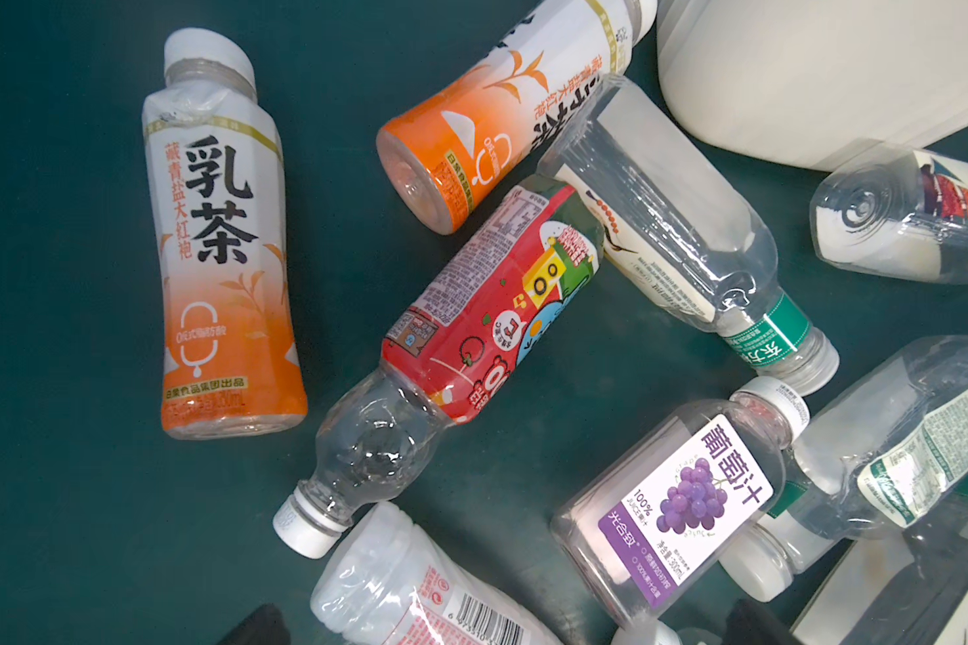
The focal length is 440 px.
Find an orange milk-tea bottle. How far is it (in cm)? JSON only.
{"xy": [210, 139], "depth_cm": 20.2}
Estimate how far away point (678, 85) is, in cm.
27.9
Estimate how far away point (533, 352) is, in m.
0.272
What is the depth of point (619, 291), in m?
0.286
